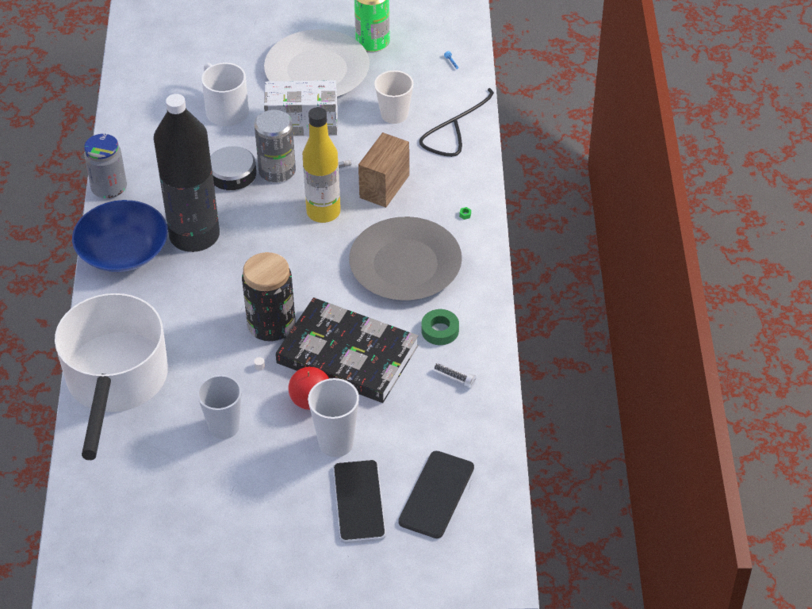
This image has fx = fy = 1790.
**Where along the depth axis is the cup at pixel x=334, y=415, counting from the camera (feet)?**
about 9.1 ft

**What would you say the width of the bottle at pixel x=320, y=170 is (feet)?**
about 0.2 ft

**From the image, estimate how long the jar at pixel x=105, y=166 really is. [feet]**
about 0.4 ft

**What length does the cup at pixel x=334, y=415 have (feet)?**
about 0.4 ft

